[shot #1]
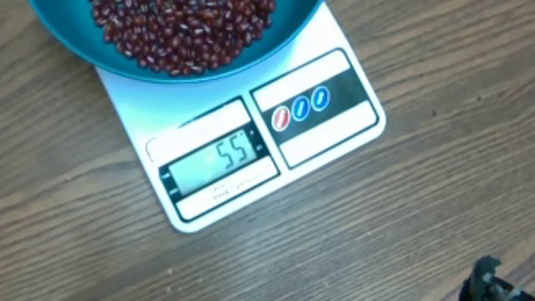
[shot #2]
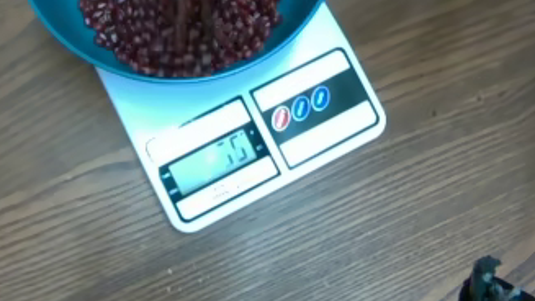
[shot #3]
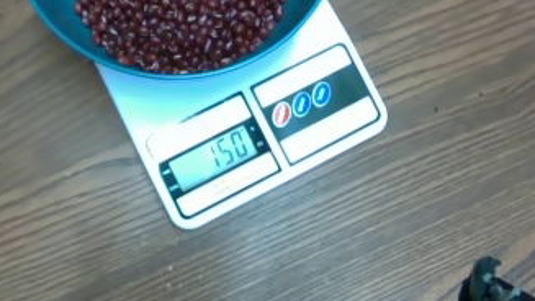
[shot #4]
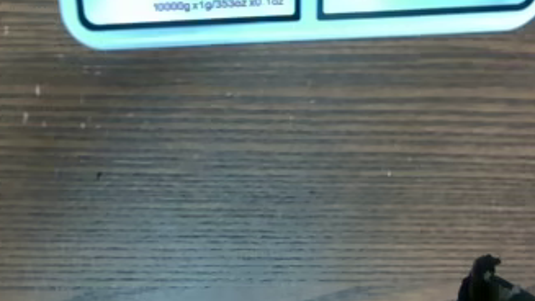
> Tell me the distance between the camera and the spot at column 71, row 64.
17.5cm
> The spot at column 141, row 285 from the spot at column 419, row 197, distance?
11.0cm
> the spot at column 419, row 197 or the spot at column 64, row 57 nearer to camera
the spot at column 64, row 57
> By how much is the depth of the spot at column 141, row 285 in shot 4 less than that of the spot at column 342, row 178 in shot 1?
15.2cm
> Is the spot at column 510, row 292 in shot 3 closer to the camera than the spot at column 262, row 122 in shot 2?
yes
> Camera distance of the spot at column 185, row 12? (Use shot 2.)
30.4cm
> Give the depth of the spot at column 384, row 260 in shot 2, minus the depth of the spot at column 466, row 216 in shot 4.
14.2cm
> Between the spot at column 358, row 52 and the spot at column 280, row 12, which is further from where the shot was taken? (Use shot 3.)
the spot at column 358, row 52
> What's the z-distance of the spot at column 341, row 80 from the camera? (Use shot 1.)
34.6cm
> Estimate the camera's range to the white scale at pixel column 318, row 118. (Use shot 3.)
34.1cm
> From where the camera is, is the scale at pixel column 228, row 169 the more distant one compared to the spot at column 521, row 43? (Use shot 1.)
no
